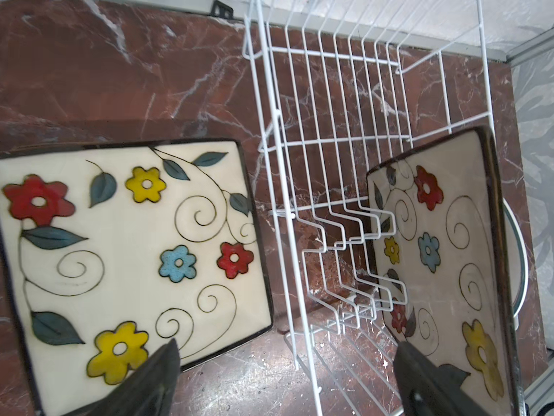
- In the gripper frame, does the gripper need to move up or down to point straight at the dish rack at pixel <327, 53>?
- Up.
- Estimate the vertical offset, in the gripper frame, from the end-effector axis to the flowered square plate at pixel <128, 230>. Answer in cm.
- Down: 3.1 cm.
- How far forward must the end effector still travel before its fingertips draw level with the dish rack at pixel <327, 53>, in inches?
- 14.3 in.
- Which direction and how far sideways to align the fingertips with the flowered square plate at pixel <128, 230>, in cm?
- Left: 15.2 cm.
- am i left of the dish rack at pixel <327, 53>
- Yes.
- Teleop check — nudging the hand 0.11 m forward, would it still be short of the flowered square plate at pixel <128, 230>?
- Yes.
